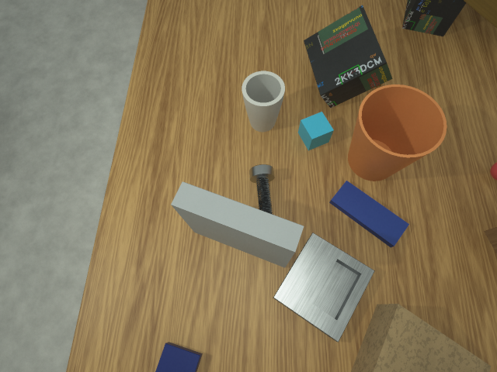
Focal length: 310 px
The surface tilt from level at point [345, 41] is 32 deg.
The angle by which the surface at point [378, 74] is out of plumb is 0 deg.
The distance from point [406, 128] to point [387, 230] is 5in.
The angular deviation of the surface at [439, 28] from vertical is 0 deg.
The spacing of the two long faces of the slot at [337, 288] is 1in.
